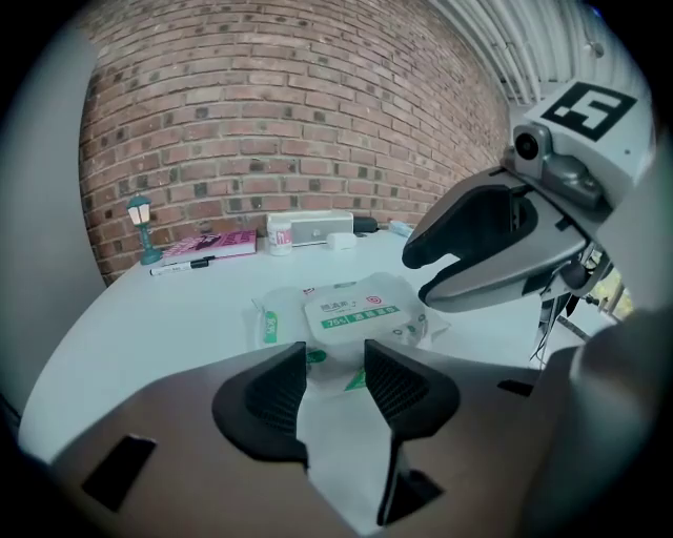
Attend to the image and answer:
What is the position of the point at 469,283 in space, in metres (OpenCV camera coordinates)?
(0.069, 0.008, 0.068)

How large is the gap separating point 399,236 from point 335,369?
56.2 centimetres

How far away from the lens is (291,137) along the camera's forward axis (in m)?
0.402

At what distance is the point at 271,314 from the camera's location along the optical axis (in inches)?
5.51

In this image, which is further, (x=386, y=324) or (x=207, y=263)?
(x=207, y=263)

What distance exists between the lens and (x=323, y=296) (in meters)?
0.175

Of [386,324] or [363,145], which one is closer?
[386,324]

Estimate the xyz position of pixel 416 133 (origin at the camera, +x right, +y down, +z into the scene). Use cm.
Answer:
(38.3, -62.7, 56.8)

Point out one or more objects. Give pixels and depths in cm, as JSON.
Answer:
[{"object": "green label", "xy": [361, 317], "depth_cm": 13.8}]

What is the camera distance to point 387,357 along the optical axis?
2.94 inches

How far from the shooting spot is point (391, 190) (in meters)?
0.644

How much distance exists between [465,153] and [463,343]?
1290mm

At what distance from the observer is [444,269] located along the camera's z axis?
0.266 ft

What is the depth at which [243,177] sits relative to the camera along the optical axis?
15.62 inches

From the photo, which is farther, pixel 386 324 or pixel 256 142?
pixel 256 142

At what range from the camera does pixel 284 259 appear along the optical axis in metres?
0.342

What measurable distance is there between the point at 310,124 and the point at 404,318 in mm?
590

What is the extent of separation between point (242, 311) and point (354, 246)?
32.5 centimetres
